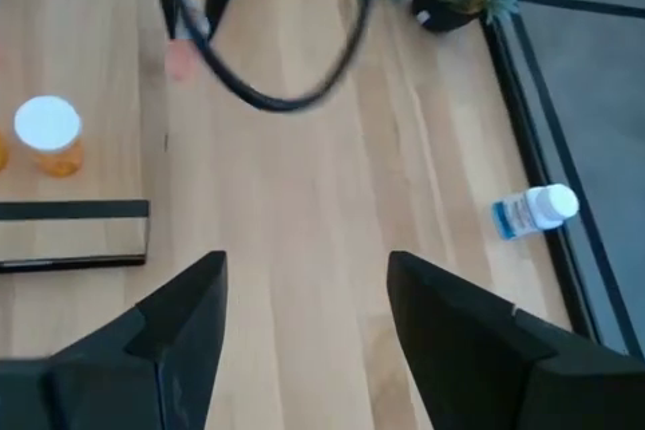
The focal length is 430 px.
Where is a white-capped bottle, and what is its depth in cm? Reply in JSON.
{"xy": [535, 210], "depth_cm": 49.5}
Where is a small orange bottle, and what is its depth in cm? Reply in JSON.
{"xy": [48, 123], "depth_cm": 32.0}
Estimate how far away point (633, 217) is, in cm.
190.2
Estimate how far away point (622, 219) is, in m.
1.88
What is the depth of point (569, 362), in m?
0.06
